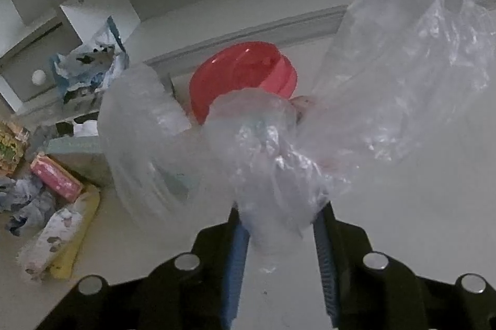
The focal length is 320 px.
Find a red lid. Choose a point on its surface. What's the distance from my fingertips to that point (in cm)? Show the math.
Where the fingertips would meet: at (284, 217), depth ~ 12.9 cm
Red lid: at (246, 73), depth ~ 22.9 cm
Forward = object depth - fingertip depth = 22.9 - 12.9 = 10.0 cm
Right of the fingertips ~ -2.6 cm
Down from the fingertips ~ -7.6 cm
Distance = sqrt(forward**2 + right**2 + down**2) = sqrt(10.0**2 + (-2.6)**2 + (-7.6)**2) = 12.8 cm
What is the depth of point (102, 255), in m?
0.176
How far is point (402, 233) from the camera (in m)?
0.137
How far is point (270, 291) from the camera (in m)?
0.136
